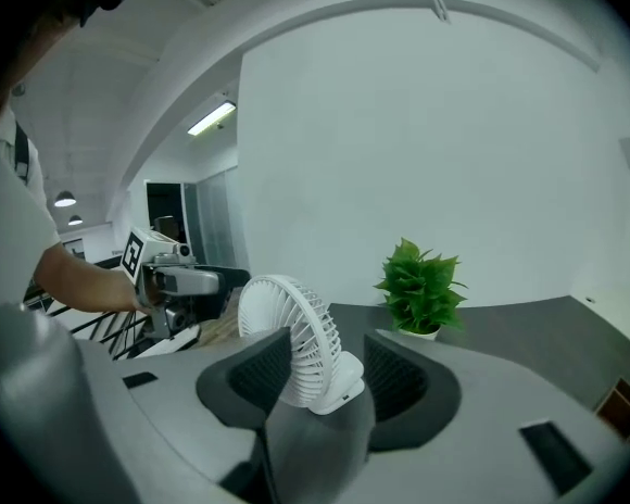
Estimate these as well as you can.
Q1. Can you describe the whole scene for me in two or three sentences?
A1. A gripper with dark, ridged fingers reaches toward a small white fan on a dark grey surface, with a leafy green plant in a pale pot further back. At the left, a person in a white top has an arm stretched toward a device with a black-and-white square marker on it. Behind it all is a plain pale wall, and ceiling lights can be seen off to the left.

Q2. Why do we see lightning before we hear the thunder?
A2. Light travels much faster than sound.

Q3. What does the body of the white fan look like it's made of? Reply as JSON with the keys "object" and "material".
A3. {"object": "white fan", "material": "plastic"}

Q4. Need the camera-distance difference: the spot at pixel 253,160 minus the spot at pixel 206,290.
A4. 50.7cm.

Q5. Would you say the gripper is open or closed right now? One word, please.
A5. Open

Q6. please estimate depth for the fan at pixel 295,334
A6. Around 14.4cm.

